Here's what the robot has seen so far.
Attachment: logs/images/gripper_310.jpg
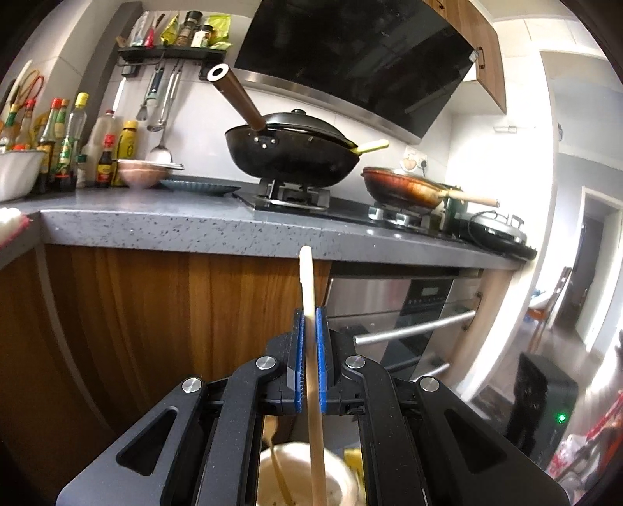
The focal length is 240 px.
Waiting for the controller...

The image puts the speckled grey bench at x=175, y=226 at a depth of 24.0 centimeters.
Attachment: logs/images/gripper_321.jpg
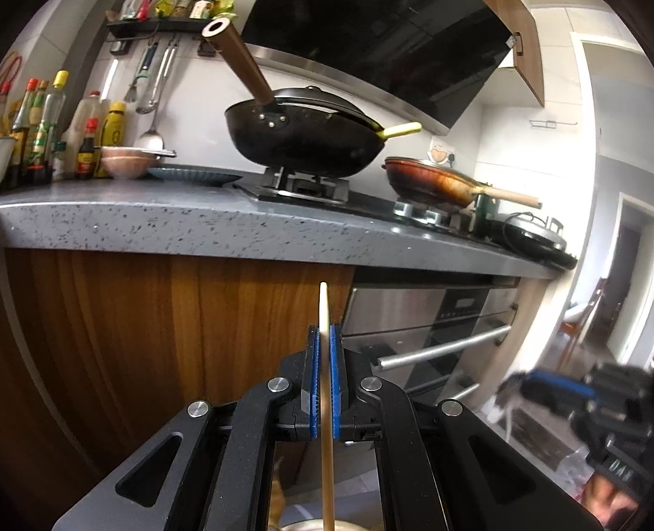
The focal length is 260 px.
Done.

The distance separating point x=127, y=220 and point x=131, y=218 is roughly 0.4 centimeters.
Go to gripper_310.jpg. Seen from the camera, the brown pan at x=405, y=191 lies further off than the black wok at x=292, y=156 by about 22.9 centimeters.
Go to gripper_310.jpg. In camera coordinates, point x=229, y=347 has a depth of 35.0 centimeters.
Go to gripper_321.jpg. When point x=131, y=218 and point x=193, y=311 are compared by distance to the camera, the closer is point x=131, y=218.
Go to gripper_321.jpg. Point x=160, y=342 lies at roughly 24.3 centimeters from the camera.
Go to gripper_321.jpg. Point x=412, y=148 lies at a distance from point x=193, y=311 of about 102.2 centimeters.
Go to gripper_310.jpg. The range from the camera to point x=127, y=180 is 50.2 centimeters.
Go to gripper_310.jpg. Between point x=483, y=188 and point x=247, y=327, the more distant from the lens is point x=483, y=188.
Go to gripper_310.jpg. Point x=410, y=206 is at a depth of 73.1 centimeters.
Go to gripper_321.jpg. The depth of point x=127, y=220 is 16.9 centimeters.
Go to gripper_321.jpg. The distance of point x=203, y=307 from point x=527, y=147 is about 138.4 centimeters.
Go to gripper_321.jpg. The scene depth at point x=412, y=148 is 96.1 centimeters.
